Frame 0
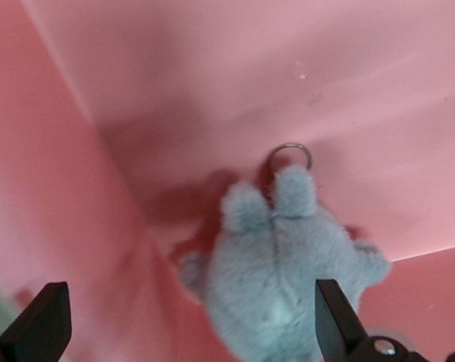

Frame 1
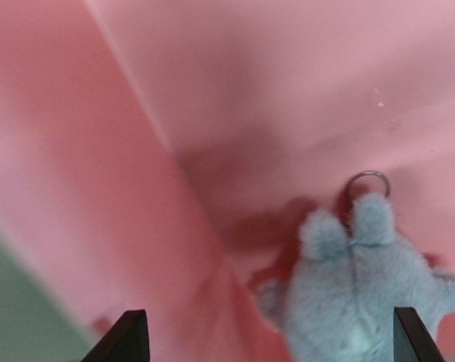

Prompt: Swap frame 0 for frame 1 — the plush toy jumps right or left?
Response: right

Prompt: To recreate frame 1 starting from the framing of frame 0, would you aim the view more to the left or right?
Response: left

